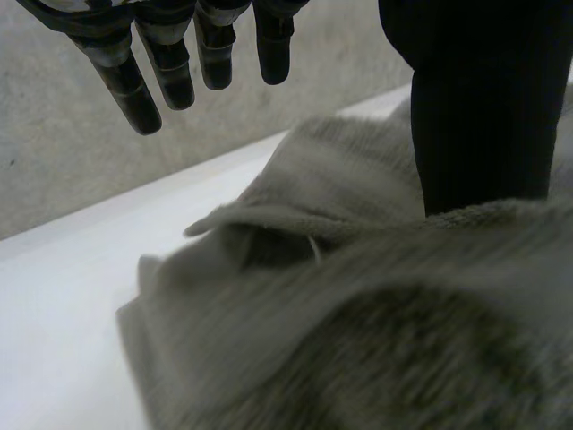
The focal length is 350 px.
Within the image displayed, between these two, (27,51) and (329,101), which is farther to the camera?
(329,101)

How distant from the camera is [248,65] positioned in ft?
2.092

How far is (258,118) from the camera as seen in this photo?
2.178 feet

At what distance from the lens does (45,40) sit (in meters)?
0.515

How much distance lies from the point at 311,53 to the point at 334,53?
52mm

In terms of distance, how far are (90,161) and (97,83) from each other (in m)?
0.123

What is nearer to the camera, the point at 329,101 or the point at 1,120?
the point at 1,120

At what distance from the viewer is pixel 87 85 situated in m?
0.546

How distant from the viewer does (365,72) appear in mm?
734

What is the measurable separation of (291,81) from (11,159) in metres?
0.483

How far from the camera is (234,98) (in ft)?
2.097

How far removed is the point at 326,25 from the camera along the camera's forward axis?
2.228ft

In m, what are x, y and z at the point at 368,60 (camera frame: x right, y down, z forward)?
(0.169, -0.329, 0.730)

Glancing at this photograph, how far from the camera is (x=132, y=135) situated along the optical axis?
0.586 m

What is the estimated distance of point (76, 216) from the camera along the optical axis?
573mm

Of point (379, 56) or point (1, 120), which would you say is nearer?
point (1, 120)

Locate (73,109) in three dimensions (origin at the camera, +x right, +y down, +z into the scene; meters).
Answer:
(-0.335, -0.170, 0.546)

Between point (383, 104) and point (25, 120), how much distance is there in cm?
65.4

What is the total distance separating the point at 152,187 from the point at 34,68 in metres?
0.239

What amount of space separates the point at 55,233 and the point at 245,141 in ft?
1.149

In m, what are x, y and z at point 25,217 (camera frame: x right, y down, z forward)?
(-0.413, -0.001, 0.550)
